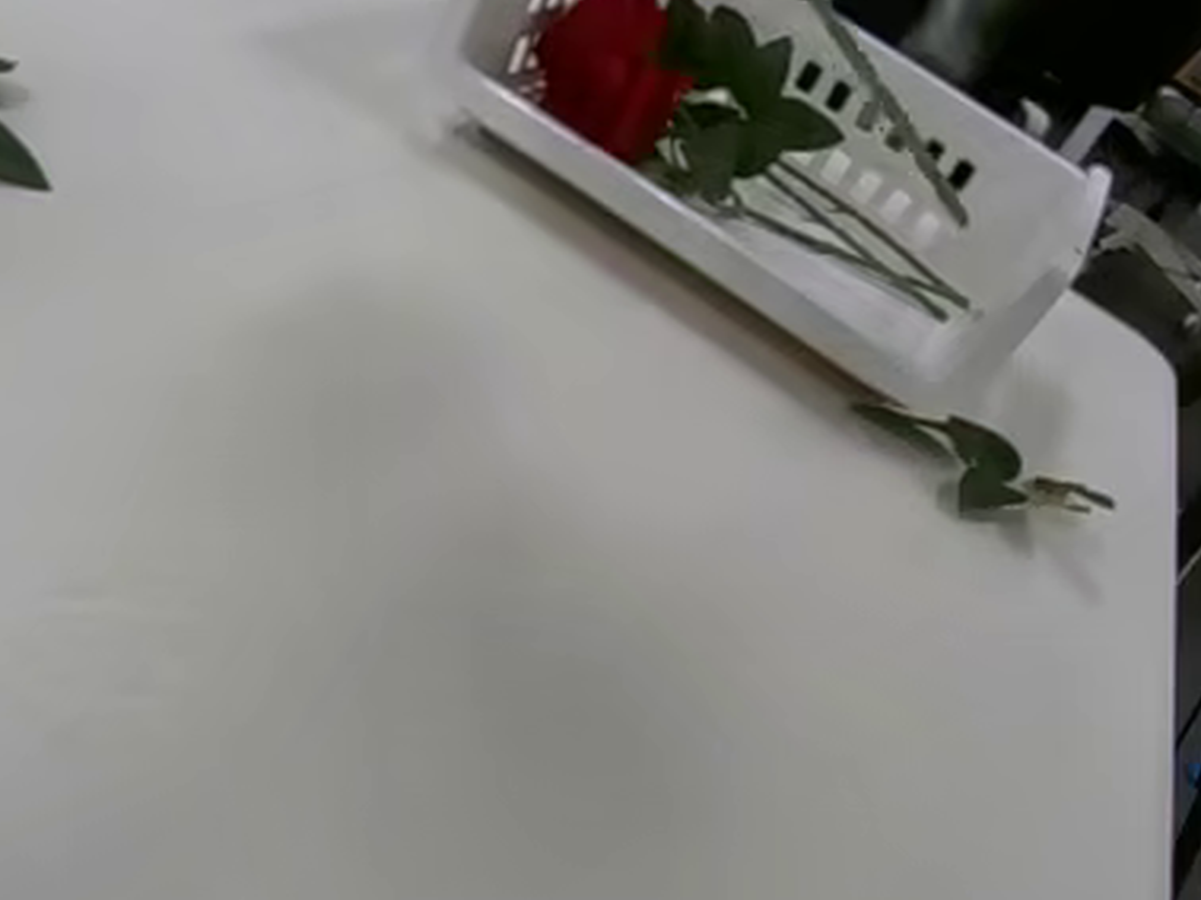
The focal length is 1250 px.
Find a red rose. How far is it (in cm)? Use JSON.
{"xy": [602, 68], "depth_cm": 70.2}
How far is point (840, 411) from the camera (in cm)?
67.8
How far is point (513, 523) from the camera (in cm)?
49.2
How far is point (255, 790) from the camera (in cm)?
35.5
